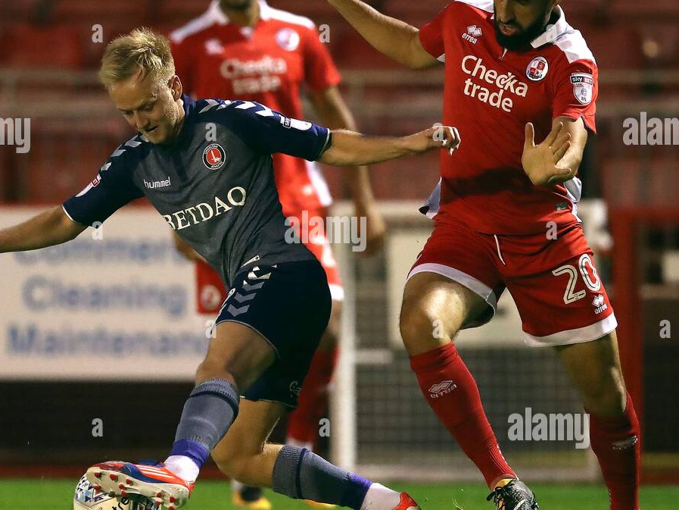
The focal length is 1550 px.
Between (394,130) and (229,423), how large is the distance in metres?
5.87

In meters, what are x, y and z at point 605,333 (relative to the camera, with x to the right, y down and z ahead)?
(0.92, 0.27, 5.40)

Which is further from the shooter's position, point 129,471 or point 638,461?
point 638,461

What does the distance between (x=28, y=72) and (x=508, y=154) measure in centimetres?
638

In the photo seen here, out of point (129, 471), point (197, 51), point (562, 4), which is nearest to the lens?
point (129, 471)

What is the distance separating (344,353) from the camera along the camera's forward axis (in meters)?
8.76

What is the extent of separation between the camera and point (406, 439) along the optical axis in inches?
344

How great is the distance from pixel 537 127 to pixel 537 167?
0.49 m

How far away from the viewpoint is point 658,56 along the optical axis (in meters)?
12.1

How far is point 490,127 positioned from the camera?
5.45 m

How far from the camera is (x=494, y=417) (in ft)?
28.3

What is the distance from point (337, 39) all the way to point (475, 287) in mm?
7186

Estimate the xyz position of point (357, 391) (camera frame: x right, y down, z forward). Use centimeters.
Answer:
(10, 77, 878)

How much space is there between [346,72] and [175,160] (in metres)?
5.88

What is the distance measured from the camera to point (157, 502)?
452 centimetres

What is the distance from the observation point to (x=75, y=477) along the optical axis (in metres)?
8.72

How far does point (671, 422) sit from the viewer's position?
8713mm

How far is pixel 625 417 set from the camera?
5.54 m

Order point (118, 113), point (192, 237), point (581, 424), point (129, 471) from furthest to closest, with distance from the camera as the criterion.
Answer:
point (118, 113), point (581, 424), point (192, 237), point (129, 471)

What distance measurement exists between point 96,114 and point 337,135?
5.26m

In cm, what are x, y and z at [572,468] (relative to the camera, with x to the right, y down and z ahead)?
(130, 119, 864)

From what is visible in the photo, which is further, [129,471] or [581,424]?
[581,424]
